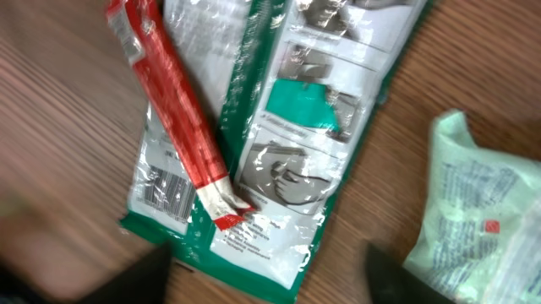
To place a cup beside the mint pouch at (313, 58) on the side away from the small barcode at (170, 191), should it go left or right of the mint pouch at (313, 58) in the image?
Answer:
Right
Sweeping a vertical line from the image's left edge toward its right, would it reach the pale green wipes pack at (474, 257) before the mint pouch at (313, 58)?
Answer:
No
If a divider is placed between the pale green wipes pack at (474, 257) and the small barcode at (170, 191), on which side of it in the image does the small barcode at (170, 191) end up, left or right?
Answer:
Left
